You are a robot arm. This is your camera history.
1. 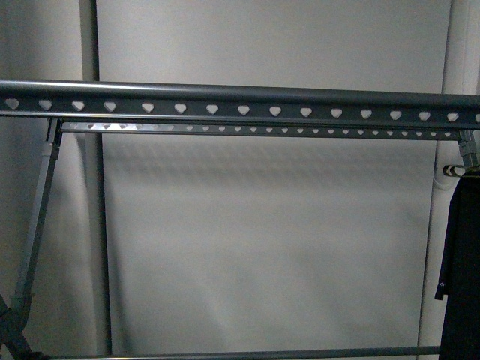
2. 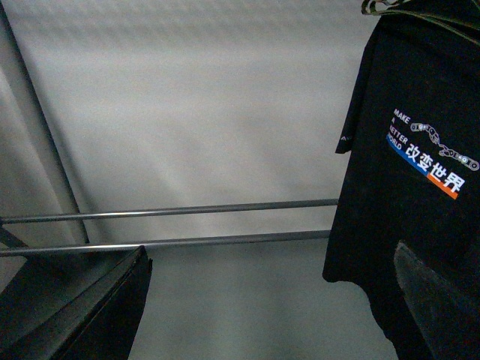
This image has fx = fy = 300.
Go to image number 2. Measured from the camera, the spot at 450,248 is 22.2 inches away.
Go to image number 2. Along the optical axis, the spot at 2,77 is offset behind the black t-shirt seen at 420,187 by 16.0 inches.
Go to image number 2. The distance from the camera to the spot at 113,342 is 3.1 inches.
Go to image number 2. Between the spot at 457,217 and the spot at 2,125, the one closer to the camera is the spot at 457,217.
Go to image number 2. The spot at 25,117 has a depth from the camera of 44.2 inches.
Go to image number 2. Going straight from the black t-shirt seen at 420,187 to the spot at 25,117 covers 52.0 inches.
